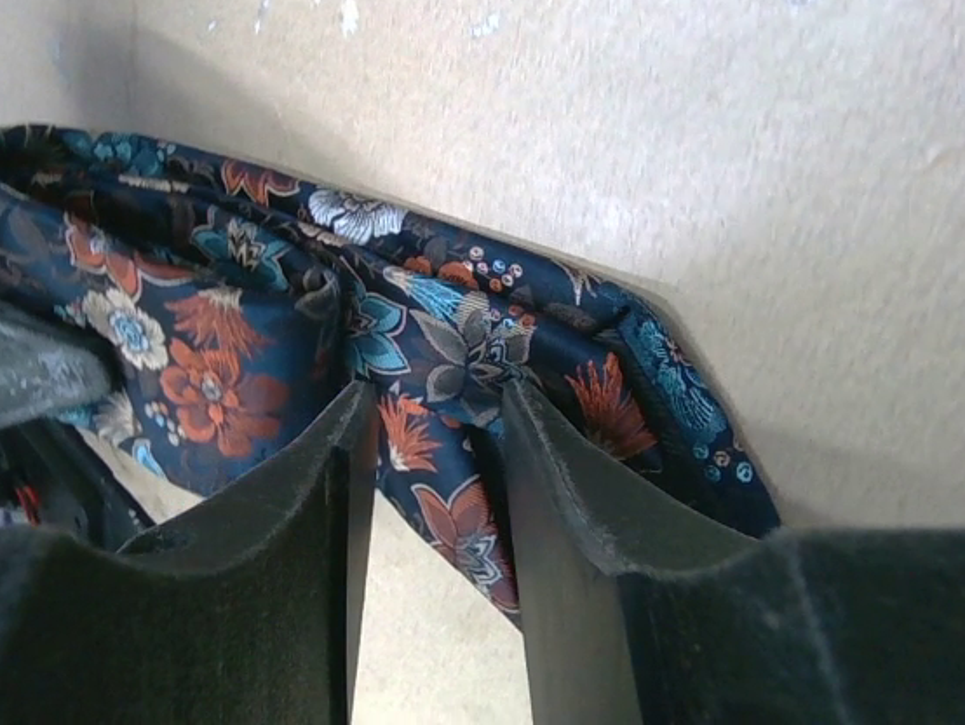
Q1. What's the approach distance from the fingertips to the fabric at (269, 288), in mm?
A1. 26

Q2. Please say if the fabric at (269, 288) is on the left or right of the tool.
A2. left

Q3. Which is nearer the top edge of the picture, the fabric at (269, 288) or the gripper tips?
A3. the fabric at (269, 288)

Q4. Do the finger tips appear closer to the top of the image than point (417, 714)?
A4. yes

